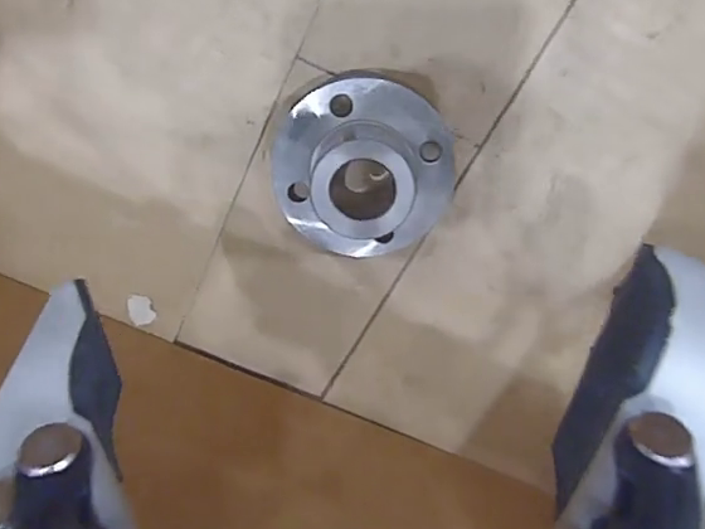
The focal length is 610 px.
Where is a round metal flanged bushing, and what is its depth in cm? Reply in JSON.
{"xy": [361, 158], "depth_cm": 16.4}
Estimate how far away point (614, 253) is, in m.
0.196
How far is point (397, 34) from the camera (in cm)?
16.8
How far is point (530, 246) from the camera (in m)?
0.196
